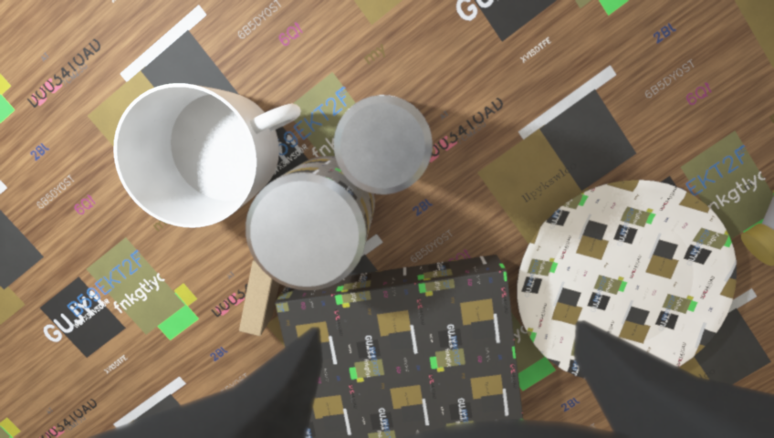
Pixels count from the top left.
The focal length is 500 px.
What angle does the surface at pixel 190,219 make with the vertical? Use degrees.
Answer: 1
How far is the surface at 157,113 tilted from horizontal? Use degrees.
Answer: 87
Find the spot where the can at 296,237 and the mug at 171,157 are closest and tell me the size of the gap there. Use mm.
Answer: 10
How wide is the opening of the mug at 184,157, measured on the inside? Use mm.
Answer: 91
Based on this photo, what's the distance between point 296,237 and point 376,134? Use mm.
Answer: 84
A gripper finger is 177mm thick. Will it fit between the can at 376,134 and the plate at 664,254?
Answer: No.
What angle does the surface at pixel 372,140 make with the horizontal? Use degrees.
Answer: 0
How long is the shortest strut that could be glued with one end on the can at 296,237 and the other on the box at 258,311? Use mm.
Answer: 21
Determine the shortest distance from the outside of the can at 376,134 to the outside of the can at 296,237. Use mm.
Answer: 10
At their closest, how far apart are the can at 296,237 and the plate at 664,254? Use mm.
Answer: 125
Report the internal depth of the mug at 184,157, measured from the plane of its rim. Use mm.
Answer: 73
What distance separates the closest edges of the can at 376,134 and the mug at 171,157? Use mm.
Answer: 37
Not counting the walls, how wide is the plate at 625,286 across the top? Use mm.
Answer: 165
